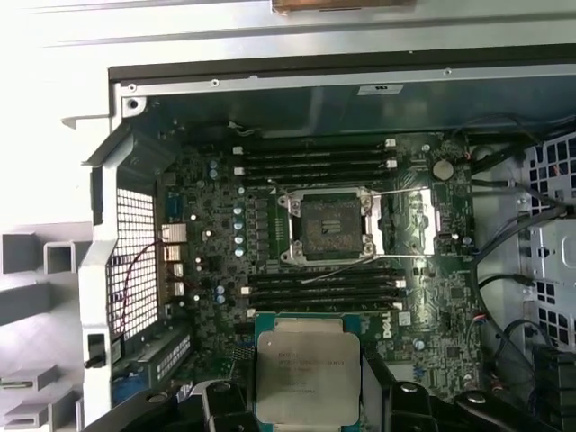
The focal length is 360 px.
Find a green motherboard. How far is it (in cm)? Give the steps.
Position in the image: (355, 225)
Edges: (183, 271), (468, 265)
Size in the image = √((468 - 183)² + (271 - 265)²) = 285 px
Real size ≈ 28.1 cm
Distance from the camera = focal length · real size / size in the image = 360 · 28.1 / 285 = 35.5 cm
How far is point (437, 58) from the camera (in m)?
0.209
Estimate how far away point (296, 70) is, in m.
0.210
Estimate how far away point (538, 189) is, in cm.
34.8
